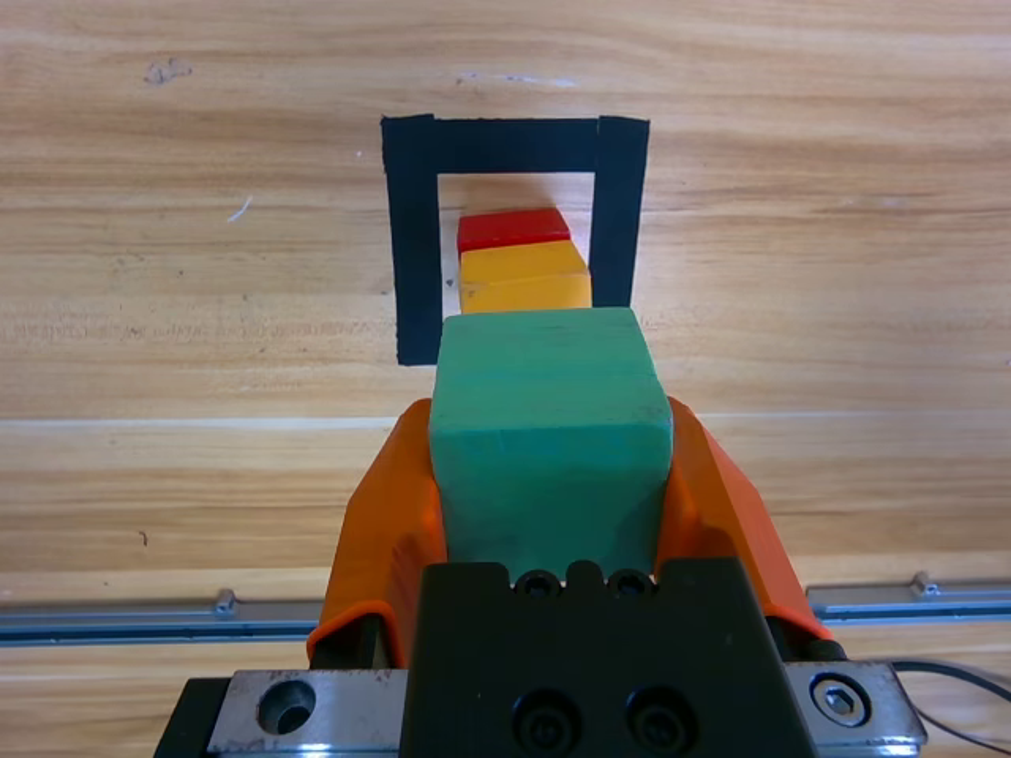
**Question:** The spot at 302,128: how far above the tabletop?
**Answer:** It's 0 millimeters up.

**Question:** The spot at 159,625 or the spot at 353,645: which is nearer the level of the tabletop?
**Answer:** The spot at 159,625 is lower.

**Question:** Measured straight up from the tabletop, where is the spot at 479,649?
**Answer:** Its height is 207 millimeters.

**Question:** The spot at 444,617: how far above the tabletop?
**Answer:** It's 203 millimeters up.

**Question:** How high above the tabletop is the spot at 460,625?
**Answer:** Its height is 204 millimeters.

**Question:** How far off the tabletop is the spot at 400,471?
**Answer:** It's 162 millimeters up.

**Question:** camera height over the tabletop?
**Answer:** It's 256 millimeters up.

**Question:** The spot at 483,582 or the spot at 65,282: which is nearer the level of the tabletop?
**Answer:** The spot at 65,282 is lower.

